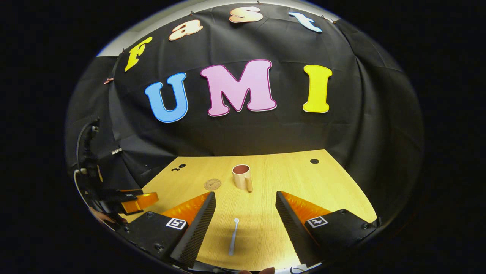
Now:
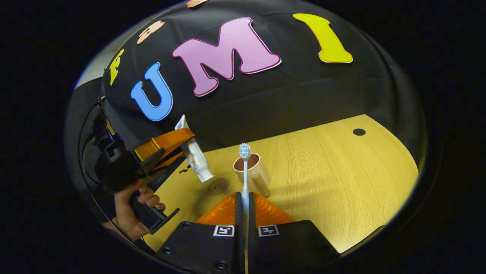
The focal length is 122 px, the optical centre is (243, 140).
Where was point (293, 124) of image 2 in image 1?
[270, 149]
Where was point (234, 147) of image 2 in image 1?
[222, 157]
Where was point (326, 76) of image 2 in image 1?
[303, 121]
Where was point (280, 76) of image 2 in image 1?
[271, 117]
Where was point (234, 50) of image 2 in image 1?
[248, 89]
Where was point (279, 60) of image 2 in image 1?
[275, 106]
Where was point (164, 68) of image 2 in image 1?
[189, 80]
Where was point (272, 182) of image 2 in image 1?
[253, 185]
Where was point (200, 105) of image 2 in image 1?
[208, 122]
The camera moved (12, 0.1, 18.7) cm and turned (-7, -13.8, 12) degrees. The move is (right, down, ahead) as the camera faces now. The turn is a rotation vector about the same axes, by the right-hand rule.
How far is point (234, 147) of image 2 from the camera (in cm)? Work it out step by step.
In image 1: (222, 157)
Lens distortion: small
Without the rotation = (222, 157) rotated by (7, 13.8, -12) degrees = (254, 143)
Shift in x = 254 - 234 = 20 px
Pixels from centre = 254 - 243 = 11 px
Depth = (focal length × move right - pixels from centre × move ahead) / shift = (122 × 12 - 11 × 18.7) / 20 = (1464 - 205.7) / 20 = 1258.3 / 20 = 62.9 cm
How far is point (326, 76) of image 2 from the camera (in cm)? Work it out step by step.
In image 1: (303, 121)
Lens distortion: too large to triangulate
Depth by eye ≈ 30.4 cm
